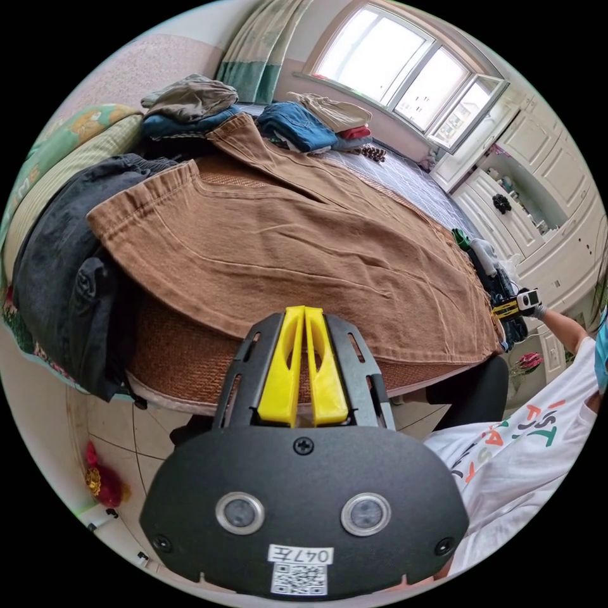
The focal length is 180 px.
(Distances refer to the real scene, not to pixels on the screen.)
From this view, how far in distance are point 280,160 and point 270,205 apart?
1.161 feet

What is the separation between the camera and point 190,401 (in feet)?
0.65

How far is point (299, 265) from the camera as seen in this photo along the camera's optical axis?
1.013ft

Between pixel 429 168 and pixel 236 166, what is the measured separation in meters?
3.76

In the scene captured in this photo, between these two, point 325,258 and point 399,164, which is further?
point 399,164

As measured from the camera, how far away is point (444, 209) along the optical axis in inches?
59.63

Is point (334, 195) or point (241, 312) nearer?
point (241, 312)

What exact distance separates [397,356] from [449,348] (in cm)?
24.3

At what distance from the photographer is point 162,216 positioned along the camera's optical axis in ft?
0.63

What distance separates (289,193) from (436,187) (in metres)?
3.13

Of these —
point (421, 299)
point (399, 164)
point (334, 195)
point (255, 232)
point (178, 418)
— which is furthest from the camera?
point (399, 164)

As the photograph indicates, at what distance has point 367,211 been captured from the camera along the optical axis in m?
0.55

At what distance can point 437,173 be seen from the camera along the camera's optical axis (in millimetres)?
2044

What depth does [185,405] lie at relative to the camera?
199mm

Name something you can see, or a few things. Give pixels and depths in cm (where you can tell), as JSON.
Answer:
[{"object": "woven mat", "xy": [183, 355], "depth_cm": 20.9}, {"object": "white shirt", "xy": [513, 463]}, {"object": "brown pants", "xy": [285, 253], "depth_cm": 30.9}]

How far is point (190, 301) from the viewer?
7.64 inches

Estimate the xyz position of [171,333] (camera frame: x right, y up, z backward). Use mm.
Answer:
(-189, -36, -210)

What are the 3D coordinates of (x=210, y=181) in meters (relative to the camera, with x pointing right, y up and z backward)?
(-0.240, 0.320, -0.346)
